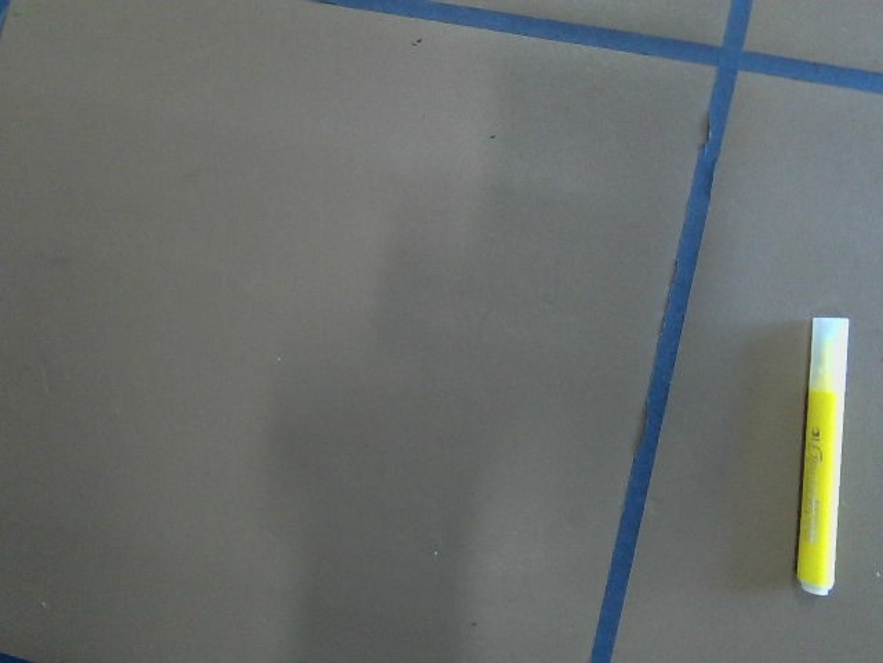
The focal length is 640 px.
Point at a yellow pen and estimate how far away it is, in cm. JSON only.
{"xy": [817, 546], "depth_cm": 30.5}
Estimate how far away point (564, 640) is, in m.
0.325
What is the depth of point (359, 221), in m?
0.340
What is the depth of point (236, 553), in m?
0.343
